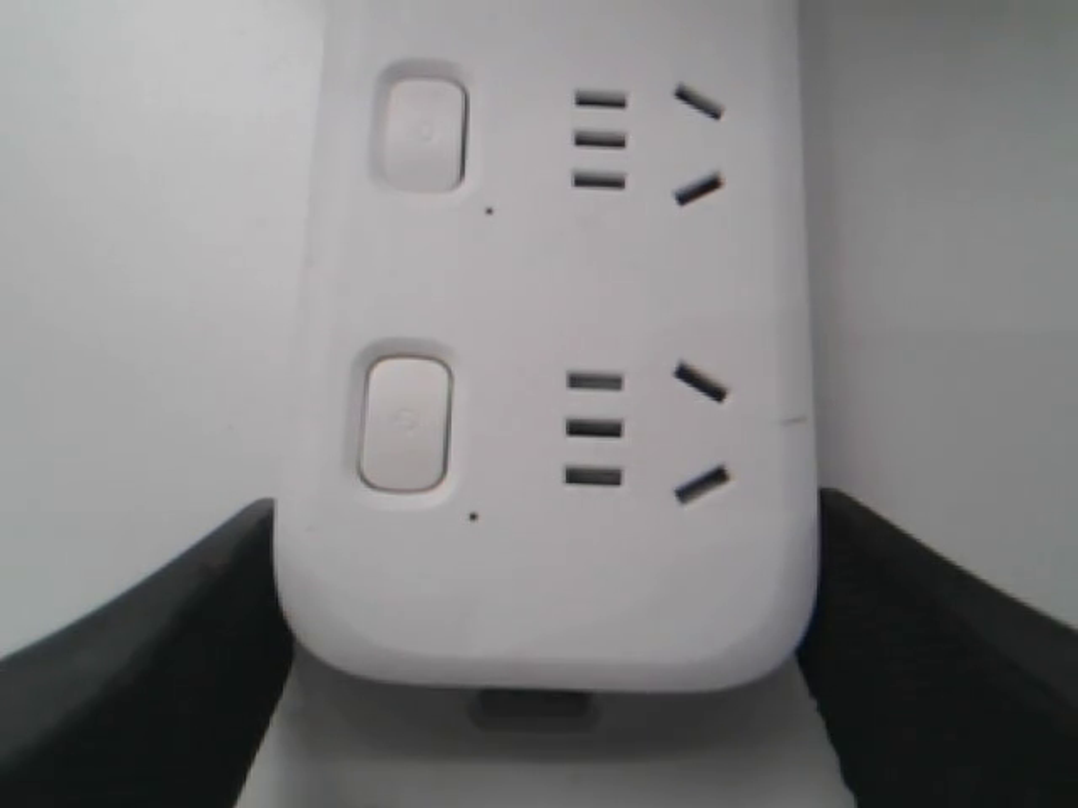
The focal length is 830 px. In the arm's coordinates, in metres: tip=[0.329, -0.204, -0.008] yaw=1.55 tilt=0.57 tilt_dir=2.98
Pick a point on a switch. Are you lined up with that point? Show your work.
Switch: pixel (410, 388)
Spot straight below the gripper: (547, 587)
Error right in the image ≈ -0.020 m
Error up in the image ≈ 0.026 m
Image right, in the arm's axes = (cos(yaw), sin(yaw)) = (cos(1.55), sin(1.55)) = (0.021, 1.000)
Image up, in the arm's axes = (-sin(yaw), cos(yaw)) = (-1.000, 0.021)
Move = error right * image right + error up * image up = -0.020 * (0.021, 1.000) + 0.026 * (-1.000, 0.021) = (-0.026, -0.019) m
Target = tip + move = (0.329, -0.204) + (-0.026, -0.019) = (0.303, -0.223) m
Distance to move = sqrt((-0.026)^2 + (-0.019)^2) = 0.032 m
Lined up (within 0.02 m)? 0.032 >= 0.02, so no
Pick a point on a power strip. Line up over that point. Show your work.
Power strip: pixel (548, 487)
Spot straight below the gripper: (547, 587)
Error right in the image ≈ -0.002 m
Error up in the image ≈ 0.013 m
Image right, in the arm's axes = (cos(yaw), sin(yaw)) = (cos(1.55), sin(1.55)) = (0.021, 1.000)
Image up, in the arm's axes = (-sin(yaw), cos(yaw)) = (-1.000, 0.021)
Move = error right * image right + error up * image up = -0.002 * (0.021, 1.000) + 0.013 * (-1.000, 0.021) = (-0.013, -0.002) m
Target = tip + move = (0.329, -0.204) + (-0.013, -0.002) = (0.316, -0.206) m
Distance to move = sqrt((-0.013)^2 + (-0.002)^2) = 0.013 m
Lined up before the move (within 0.02 m)? 0.013 < 0.02, so yes
